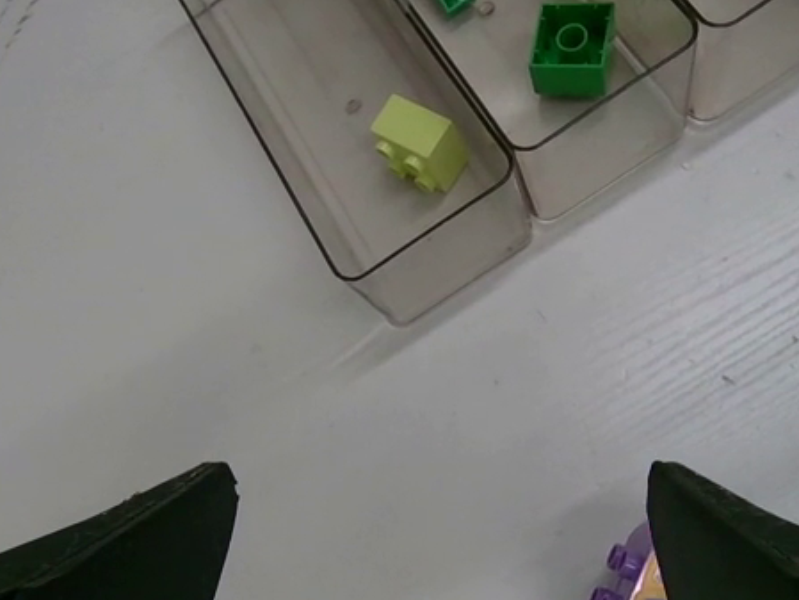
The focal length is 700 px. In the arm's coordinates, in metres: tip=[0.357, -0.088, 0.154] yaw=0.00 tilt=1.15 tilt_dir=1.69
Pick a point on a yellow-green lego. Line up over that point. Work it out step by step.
Yellow-green lego: pixel (419, 143)
Spot straight below the gripper: (533, 524)
Offset right in the image ~ -0.038 m
Offset up in the image ~ 0.155 m
Image right, in the arm's axes = (cos(yaw), sin(yaw)) = (cos(0.00), sin(0.00)) = (1.000, 0.000)
Image up, in the arm's axes = (-sin(yaw), cos(yaw)) = (0.000, 1.000)
Move = offset right * image right + offset up * image up = -0.038 * (1.000, 0.000) + 0.155 * (0.000, 1.000) = (-0.038, 0.155) m
New position = tip + move = (0.357, -0.088) + (-0.038, 0.155) = (0.319, 0.067) m
Distance to move = sqrt((-0.038)**2 + 0.155**2) = 0.160 m
Lined up before the move (within 0.02 m)? 0.160 >= 0.02, so no
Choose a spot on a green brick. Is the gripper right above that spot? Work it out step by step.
Green brick: pixel (573, 52)
Spot straight below the gripper: (533, 524)
Offset right in the image ~ 0.027 m
Offset up in the image ~ 0.193 m
Image right, in the arm's axes = (cos(yaw), sin(yaw)) = (cos(0.00), sin(0.00)) = (1.000, 0.000)
Image up, in the arm's axes = (-sin(yaw), cos(yaw)) = (0.000, 1.000)
Move = offset right * image right + offset up * image up = 0.027 * (1.000, 0.000) + 0.193 * (0.000, 1.000) = (0.027, 0.193) m
New position = tip + move = (0.357, -0.088) + (0.027, 0.193) = (0.384, 0.105) m
Distance to move = sqrt(0.027**2 + 0.193**2) = 0.195 m
Lined up (within 0.02 m)? 0.195 >= 0.02, so no
